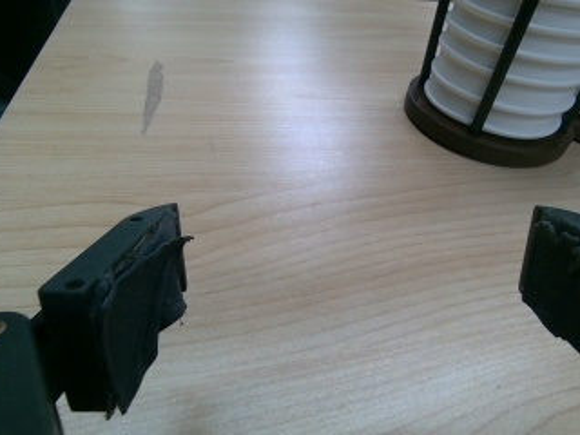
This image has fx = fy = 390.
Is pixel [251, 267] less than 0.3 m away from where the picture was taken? Yes
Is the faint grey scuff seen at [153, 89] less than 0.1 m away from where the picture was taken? No
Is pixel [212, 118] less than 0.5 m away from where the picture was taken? Yes
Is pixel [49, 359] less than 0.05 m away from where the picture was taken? No
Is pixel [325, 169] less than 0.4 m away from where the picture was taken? Yes
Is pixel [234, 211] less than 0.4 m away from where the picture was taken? Yes
